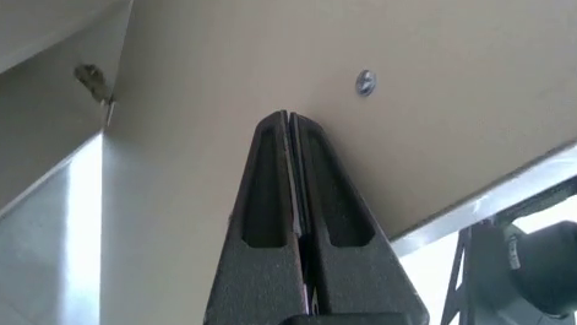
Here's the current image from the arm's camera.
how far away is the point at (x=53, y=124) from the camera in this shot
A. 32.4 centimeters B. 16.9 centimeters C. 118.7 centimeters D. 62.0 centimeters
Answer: D. 62.0 centimeters
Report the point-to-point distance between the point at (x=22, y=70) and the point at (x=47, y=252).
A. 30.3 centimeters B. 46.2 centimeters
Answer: A. 30.3 centimeters
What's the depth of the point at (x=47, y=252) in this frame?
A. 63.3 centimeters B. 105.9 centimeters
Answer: A. 63.3 centimeters
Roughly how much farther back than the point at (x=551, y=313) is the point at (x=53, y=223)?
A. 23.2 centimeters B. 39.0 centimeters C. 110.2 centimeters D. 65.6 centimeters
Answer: A. 23.2 centimeters
